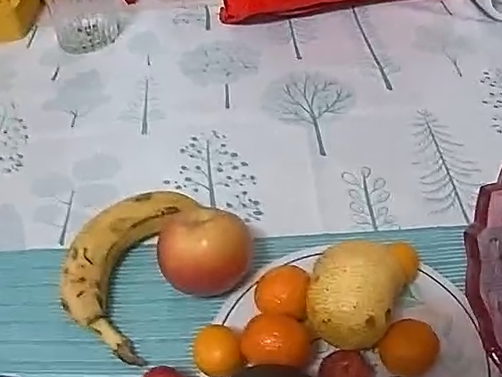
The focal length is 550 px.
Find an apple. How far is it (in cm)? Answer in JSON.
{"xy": [203, 248], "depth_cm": 35.9}
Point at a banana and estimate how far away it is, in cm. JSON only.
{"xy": [89, 264], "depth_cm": 38.3}
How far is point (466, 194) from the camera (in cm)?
45.1
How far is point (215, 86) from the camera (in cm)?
55.2
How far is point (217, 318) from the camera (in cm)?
38.4
